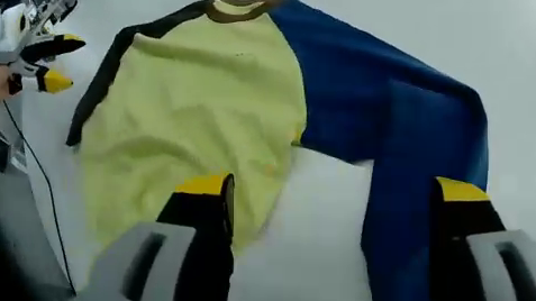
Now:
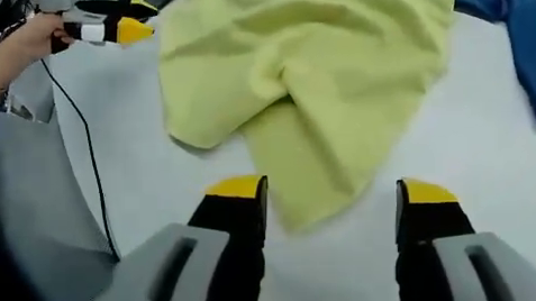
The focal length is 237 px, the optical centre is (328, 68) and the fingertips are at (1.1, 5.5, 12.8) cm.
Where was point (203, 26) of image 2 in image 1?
[107, 136]
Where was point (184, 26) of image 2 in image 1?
[95, 131]
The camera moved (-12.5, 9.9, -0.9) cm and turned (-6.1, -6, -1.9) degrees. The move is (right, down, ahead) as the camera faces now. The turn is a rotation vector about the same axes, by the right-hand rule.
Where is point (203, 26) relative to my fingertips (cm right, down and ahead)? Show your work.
Match in image 1: (107, 136)
Lens distortion: too large to triangulate
Estimated depth ≈ 23.8 cm
Right of the camera ≈ -14.1 cm
Down from the camera ≈ -4.7 cm
From the fingertips = (right, down, depth) − fingertips = (-14.1, -4.7, 23.8) − (1.1, 5.5, 12.8) = (-15.2, -10.2, 11.0) cm
Between the fingers? no
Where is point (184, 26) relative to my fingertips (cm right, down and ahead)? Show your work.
Match in image 1: (95, 131)
Lens distortion: too large to triangulate
Estimated depth ≈ 24.8 cm
Right of the camera ≈ -17.6 cm
Down from the camera ≈ -5.1 cm
From the fingertips = (right, down, depth) − fingertips = (-17.6, -5.1, 24.8) − (1.1, 5.5, 12.8) = (-18.7, -10.6, 12.0) cm
Between the fingers? no
